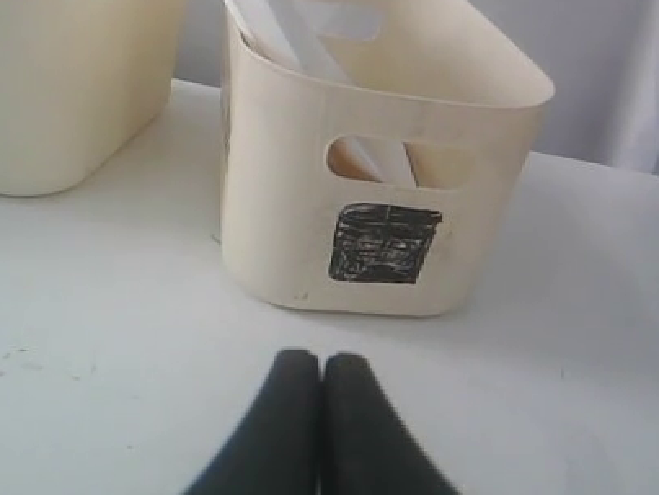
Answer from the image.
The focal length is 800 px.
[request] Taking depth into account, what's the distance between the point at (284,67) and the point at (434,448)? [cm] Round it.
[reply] 20cm
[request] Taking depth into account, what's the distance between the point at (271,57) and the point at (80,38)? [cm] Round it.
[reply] 14cm
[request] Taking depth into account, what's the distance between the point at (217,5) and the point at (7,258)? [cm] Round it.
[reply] 37cm
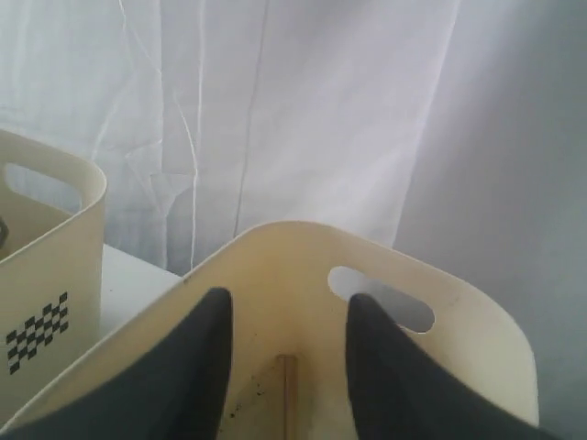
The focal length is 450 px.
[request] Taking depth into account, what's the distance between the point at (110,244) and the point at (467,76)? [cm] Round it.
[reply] 47cm
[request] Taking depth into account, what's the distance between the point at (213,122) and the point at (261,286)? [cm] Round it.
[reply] 19cm
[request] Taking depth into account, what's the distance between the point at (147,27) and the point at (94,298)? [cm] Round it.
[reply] 26cm
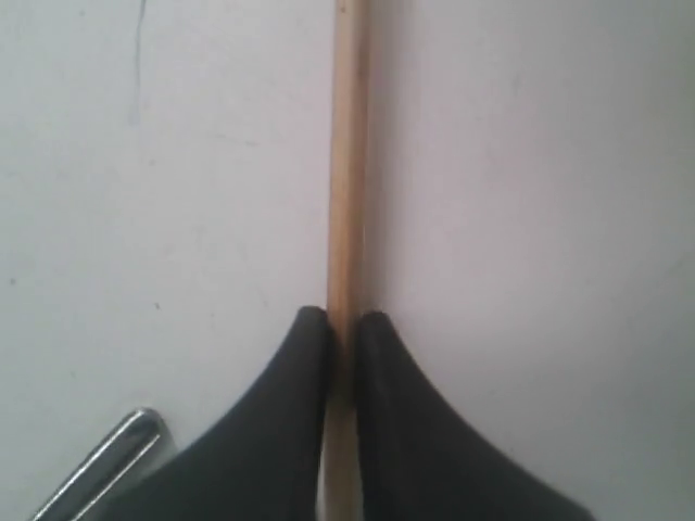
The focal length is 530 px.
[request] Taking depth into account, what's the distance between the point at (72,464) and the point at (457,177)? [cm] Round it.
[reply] 13cm
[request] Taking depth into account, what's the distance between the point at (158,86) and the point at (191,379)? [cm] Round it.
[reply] 8cm
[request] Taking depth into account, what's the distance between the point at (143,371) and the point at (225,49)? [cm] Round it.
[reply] 9cm
